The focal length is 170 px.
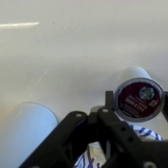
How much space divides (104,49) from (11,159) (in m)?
0.150

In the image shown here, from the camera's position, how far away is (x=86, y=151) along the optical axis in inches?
10.91

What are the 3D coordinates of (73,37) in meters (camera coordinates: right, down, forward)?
(-0.012, -0.055, 0.205)

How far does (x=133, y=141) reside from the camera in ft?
0.276

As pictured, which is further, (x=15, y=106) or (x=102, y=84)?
(x=15, y=106)

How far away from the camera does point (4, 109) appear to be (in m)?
0.270

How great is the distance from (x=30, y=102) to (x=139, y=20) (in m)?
0.184

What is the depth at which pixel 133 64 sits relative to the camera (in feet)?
0.693

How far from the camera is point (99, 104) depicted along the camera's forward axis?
246mm

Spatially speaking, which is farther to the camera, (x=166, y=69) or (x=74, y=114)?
(x=166, y=69)

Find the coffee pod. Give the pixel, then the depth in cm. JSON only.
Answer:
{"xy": [140, 99], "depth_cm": 15.2}

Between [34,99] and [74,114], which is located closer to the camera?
[74,114]

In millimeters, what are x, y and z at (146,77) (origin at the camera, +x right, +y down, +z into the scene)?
(56, -6, 146)

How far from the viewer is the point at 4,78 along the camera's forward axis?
0.244m

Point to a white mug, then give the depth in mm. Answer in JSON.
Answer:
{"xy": [25, 130], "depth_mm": 207}

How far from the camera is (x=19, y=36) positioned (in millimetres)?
214

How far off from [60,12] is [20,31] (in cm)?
5.3

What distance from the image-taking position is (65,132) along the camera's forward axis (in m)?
0.101

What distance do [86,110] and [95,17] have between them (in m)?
0.130
